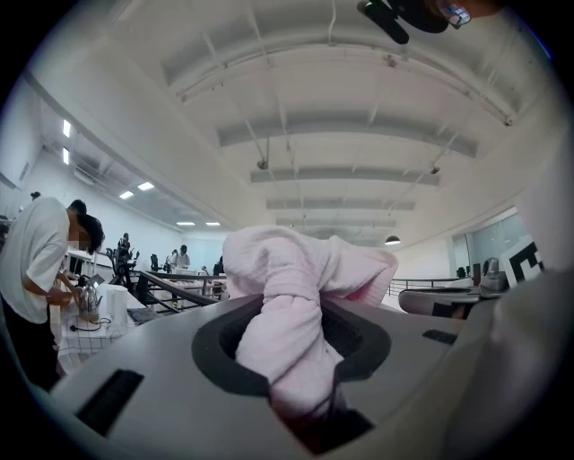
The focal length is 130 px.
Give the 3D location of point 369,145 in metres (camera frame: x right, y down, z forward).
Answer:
(1.693, -1.718, 2.321)

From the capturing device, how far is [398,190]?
3456mm

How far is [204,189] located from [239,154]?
1.20 meters

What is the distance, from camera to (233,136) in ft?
7.36

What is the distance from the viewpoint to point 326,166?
123.55 inches

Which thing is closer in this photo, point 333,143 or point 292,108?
point 292,108

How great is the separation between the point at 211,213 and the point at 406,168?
183.70 inches

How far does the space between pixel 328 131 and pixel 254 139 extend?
1.22 m

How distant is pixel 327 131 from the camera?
6.325 ft

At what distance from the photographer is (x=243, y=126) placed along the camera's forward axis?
2.07m

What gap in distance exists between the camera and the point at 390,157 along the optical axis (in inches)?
97.35

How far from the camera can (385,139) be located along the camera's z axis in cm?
184.3

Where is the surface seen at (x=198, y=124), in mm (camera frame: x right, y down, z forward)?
(-1555, -1797, 1739)

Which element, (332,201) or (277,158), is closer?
(277,158)

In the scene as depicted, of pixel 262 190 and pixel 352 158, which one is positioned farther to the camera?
pixel 262 190

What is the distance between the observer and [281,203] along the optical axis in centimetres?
496.1

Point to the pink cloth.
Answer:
(292, 296)

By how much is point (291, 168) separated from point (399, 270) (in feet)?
20.98
